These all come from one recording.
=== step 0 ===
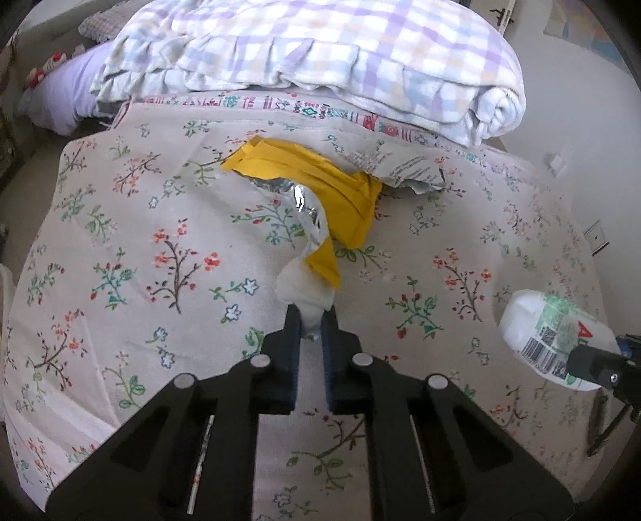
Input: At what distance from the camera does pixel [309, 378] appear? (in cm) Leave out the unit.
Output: 11.5
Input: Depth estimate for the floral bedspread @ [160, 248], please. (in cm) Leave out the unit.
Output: 13.9
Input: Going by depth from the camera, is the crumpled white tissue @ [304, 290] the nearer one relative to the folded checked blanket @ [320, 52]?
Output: Yes.
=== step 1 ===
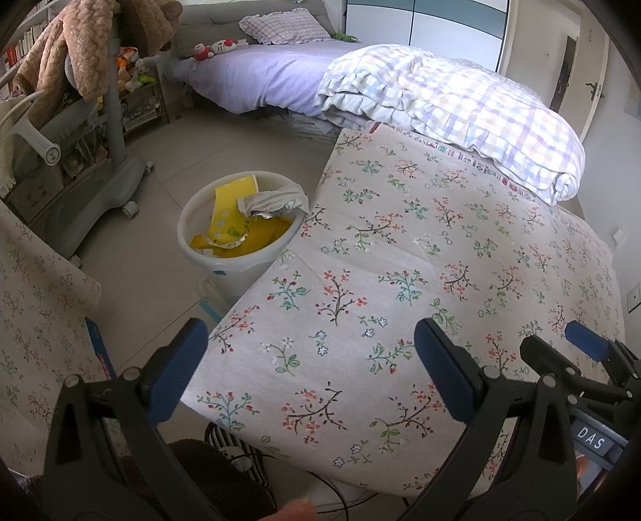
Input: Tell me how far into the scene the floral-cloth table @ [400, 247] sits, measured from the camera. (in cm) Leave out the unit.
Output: 28.1
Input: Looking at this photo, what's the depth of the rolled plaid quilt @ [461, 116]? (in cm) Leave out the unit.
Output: 38.1
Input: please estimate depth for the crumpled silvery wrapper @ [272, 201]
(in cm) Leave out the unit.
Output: 30.5
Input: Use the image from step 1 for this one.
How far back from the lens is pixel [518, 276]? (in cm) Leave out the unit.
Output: 25.8
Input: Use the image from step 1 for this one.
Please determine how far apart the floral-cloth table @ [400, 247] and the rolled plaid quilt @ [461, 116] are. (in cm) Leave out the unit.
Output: 35.6
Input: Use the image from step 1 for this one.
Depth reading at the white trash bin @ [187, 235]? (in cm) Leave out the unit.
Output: 31.9
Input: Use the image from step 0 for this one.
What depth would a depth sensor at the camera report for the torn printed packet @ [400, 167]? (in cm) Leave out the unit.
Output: 17.0
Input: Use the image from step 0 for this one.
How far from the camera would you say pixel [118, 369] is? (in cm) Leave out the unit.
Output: 9.6
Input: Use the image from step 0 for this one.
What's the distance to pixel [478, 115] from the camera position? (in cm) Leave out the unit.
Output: 19.0
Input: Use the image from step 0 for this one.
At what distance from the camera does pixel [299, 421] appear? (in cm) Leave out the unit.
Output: 10.2
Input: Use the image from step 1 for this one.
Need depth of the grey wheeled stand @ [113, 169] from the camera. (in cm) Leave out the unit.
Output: 75.0
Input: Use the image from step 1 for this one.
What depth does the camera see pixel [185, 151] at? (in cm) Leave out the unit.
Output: 100.4
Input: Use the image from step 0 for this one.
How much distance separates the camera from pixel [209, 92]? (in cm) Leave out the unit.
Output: 23.3
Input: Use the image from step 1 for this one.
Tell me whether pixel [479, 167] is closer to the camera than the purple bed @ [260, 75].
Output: Yes.
